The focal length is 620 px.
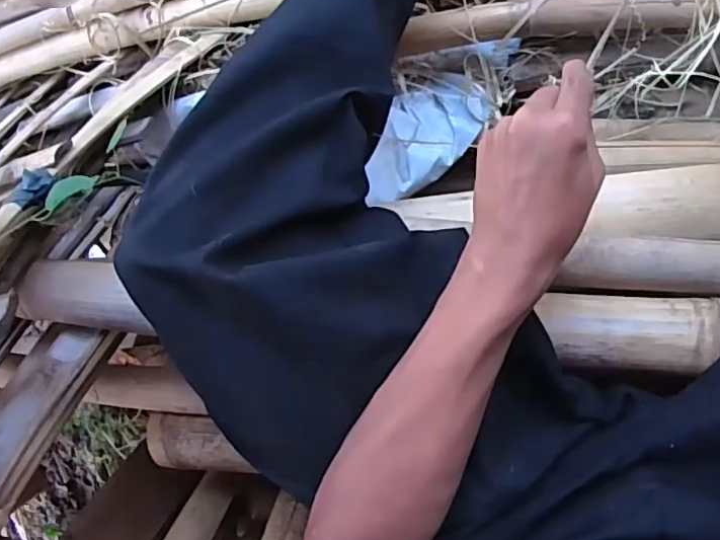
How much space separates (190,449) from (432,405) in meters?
0.357

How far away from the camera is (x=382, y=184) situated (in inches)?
24.39

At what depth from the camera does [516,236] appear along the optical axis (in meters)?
0.337

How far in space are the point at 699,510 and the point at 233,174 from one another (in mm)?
366

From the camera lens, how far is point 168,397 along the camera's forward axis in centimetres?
61.9

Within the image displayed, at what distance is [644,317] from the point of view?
1.342 ft

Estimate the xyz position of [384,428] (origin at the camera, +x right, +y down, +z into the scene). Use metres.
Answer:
(0.012, 0.092, 0.359)

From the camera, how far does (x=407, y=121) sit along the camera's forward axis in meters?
0.626

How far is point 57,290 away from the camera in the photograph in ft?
1.688

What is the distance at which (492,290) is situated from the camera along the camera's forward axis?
341mm

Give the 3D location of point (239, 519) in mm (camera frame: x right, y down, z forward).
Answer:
(-230, 412, 997)

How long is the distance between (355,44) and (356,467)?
0.296 metres

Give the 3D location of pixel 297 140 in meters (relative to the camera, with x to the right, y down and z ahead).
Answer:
(-0.044, -0.084, 0.410)

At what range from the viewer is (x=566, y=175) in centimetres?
32.3

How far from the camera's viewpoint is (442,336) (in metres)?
0.359
